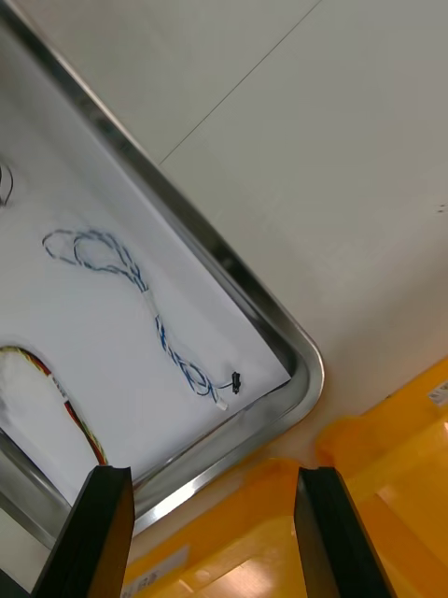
Q1. What distance is the spot at pixel (27, 564) from the camera at (centimeters)?
A1. approximately 33 cm

Q2. What distance is the spot at pixel (182, 539) from the camera at (centimeters)?
A2. approximately 29 cm

Q3. What distance is the spot at pixel (272, 19) from the camera at (centimeters)?
A3. approximately 21 cm

Q4. What distance is the spot at pixel (347, 392) from the camera at (centimeters)?
A4. approximately 26 cm

Q5. What distance is the spot at pixel (137, 301) from the camera at (centimeters)?
A5. approximately 26 cm

